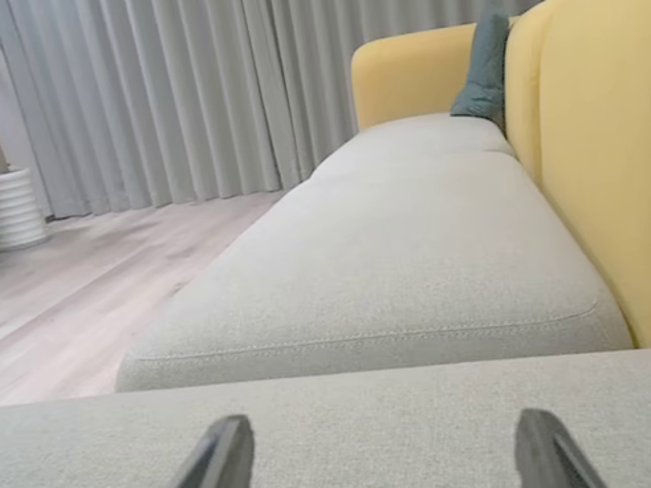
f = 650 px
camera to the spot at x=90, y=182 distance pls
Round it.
166 in

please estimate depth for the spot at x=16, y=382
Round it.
65 in

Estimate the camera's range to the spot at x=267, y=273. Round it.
33 in

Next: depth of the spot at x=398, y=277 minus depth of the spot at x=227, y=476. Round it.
25 in

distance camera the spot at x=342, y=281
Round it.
30 in

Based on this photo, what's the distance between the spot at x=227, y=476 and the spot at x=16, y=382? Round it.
69 in

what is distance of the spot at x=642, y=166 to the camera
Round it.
25 in

